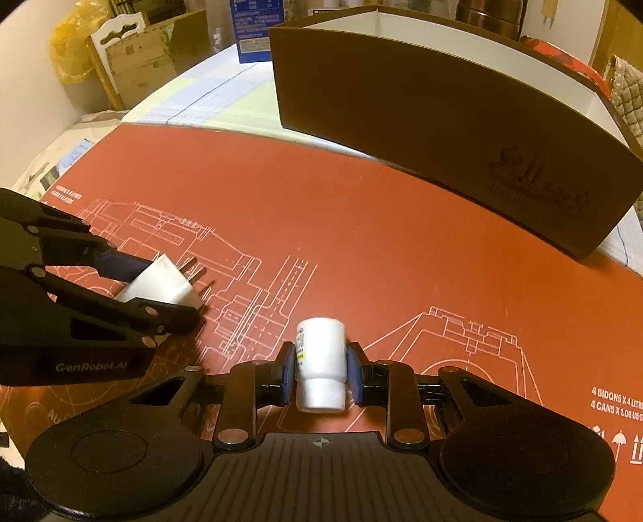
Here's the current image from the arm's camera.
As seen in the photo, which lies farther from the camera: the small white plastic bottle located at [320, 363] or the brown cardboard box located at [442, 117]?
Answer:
The brown cardboard box.
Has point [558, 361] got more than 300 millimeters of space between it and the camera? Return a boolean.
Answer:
False
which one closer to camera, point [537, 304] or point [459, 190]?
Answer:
Point [537, 304].
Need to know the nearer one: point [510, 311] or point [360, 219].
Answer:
Point [510, 311].
